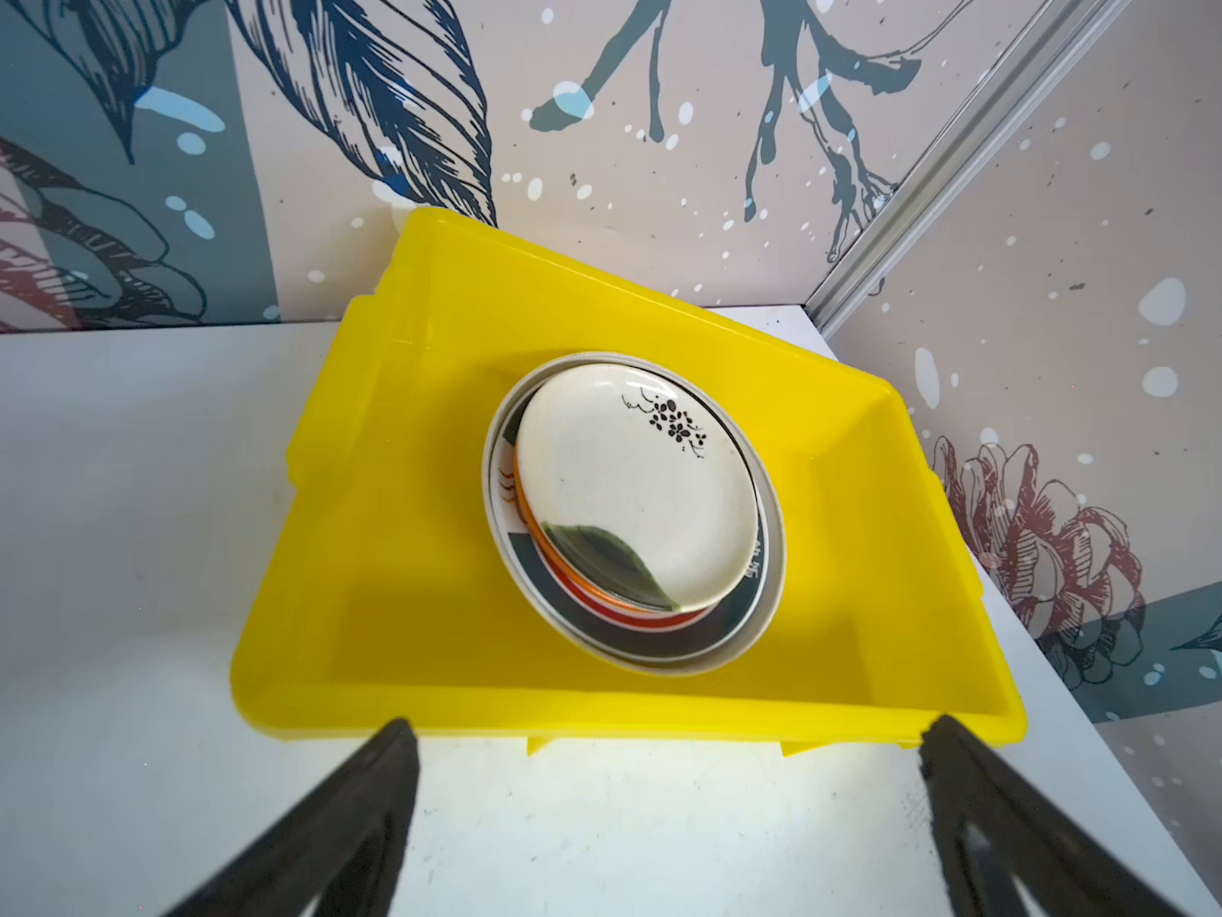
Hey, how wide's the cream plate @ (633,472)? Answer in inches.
It's about 5.9 in across.

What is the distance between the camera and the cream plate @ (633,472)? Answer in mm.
About 313 mm from the camera.

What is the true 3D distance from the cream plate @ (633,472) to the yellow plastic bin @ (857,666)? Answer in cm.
Close to 21.3 cm.

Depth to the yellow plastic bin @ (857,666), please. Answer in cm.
36.9 cm.

